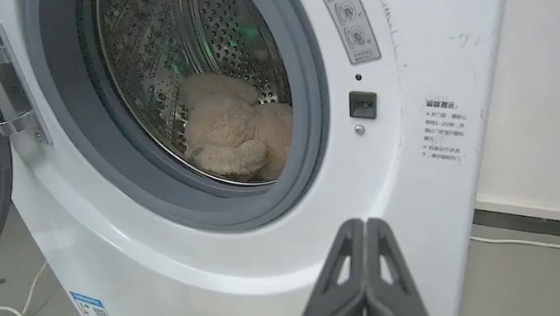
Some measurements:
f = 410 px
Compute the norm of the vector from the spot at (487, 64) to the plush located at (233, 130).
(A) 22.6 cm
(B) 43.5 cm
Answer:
B
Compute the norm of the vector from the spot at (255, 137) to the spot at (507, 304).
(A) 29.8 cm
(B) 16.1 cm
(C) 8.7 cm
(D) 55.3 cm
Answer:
D
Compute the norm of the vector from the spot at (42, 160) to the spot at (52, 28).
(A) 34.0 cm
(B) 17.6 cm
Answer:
B
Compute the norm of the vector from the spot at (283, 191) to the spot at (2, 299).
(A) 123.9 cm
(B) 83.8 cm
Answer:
B
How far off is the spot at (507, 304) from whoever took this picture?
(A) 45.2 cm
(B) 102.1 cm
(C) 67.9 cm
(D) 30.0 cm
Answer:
C
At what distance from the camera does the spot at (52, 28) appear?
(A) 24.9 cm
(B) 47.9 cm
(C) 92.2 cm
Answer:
B
